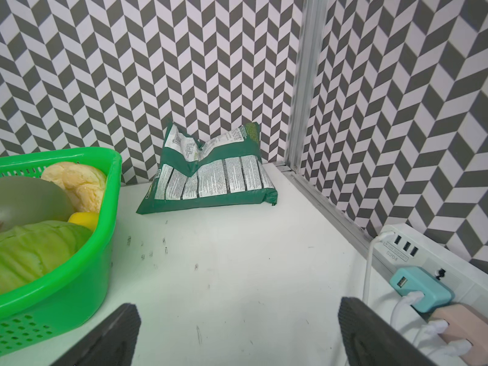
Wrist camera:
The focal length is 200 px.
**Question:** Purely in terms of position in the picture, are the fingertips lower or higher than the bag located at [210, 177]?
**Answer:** lower

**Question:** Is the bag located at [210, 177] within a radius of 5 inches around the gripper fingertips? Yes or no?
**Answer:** no

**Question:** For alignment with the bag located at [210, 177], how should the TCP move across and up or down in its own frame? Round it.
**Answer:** left 1 inch, down 2 inches

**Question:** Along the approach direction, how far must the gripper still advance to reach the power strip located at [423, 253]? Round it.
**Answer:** 5 inches

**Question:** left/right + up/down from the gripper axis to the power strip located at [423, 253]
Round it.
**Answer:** right 9 inches, down 3 inches

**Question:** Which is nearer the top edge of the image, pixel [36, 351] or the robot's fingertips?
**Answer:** the robot's fingertips

